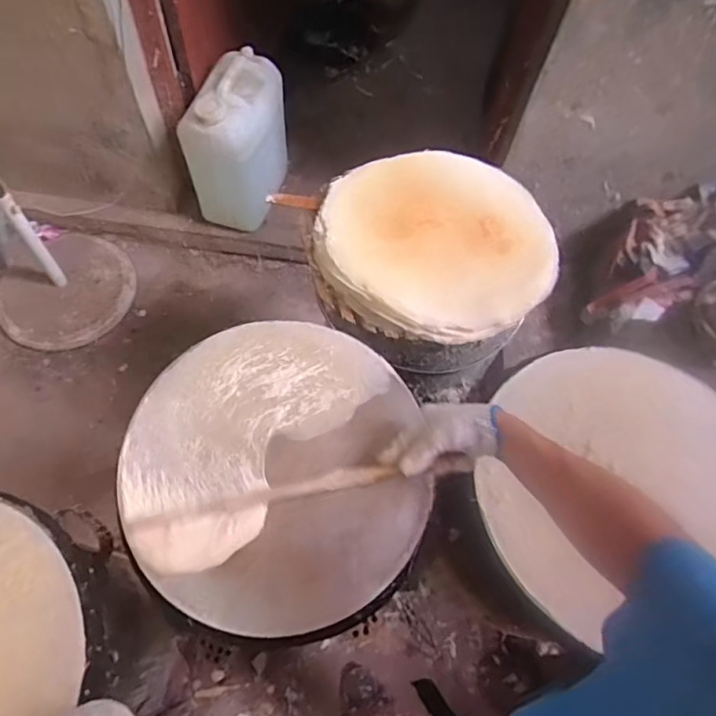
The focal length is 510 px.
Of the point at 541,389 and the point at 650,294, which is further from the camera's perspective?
the point at 650,294

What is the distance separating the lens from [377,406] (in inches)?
27.43

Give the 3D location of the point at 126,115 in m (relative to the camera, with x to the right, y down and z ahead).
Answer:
(-0.636, -0.666, 1.339)

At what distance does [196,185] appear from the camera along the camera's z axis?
59.86 inches

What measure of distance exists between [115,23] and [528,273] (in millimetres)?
1096

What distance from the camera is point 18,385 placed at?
1484mm

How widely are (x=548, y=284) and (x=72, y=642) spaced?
0.82m

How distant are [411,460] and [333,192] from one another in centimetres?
52.0

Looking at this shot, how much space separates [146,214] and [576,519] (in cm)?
159.5

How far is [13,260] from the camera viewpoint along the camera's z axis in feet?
5.37

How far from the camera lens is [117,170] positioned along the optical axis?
152.0 cm

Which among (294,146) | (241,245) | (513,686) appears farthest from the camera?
(294,146)

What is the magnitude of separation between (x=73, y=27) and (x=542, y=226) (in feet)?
3.83

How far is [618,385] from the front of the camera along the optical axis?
69.5 cm

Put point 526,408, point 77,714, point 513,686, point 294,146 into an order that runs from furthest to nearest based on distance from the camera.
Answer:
point 294,146 > point 513,686 > point 526,408 > point 77,714

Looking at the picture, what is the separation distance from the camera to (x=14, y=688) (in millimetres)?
507

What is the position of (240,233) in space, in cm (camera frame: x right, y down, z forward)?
(-39.7, -41.6, 167.8)

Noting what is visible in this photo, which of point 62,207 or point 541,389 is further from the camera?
point 62,207

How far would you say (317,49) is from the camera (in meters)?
2.14

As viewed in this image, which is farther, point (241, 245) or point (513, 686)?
point (241, 245)

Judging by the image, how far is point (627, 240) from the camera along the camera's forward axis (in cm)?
138.3

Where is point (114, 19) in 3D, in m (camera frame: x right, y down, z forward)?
(-0.569, -0.791, 1.132)

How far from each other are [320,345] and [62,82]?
117.0 centimetres
